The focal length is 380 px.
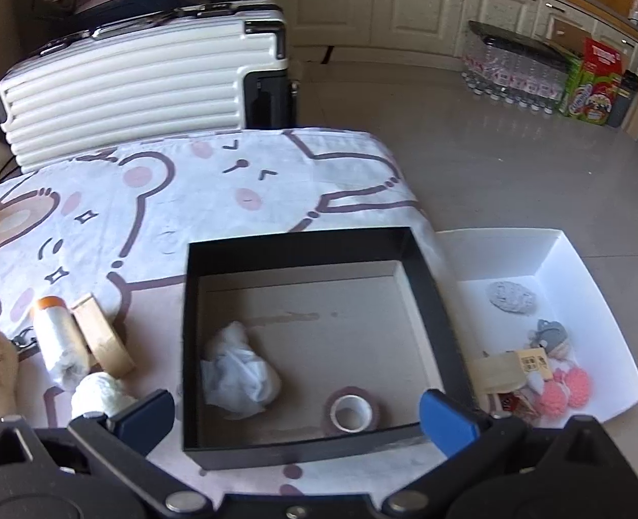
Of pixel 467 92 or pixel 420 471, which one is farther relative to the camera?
pixel 467 92

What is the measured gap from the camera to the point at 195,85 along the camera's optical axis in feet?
1.651

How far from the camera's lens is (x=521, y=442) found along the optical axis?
73 millimetres

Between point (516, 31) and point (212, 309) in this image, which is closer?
point (212, 309)

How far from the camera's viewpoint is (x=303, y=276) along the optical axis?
1.216 ft

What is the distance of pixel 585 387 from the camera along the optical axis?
445 millimetres

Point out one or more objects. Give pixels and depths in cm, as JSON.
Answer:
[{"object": "white tray", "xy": [588, 277], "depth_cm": 49.5}, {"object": "tape roll", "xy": [352, 412], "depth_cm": 27.8}, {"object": "crumpled white cloth", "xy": [239, 374], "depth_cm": 25.9}, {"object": "black open box", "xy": [425, 272], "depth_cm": 31.5}]

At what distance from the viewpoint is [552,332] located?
0.513 m

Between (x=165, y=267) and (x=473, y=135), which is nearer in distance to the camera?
(x=165, y=267)

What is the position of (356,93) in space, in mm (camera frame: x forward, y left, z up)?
(1119, -121, 527)

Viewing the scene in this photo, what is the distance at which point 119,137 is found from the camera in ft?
1.761

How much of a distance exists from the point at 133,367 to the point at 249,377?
11.9 cm

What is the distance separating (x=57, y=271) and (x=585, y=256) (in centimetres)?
97.7

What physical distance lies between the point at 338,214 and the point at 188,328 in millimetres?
241

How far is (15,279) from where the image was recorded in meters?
0.369

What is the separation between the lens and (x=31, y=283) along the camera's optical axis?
1.197 feet

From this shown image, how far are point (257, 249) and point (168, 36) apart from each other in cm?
36.0

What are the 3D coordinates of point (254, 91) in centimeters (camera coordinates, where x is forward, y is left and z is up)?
(53.1, 9.4, 25.8)
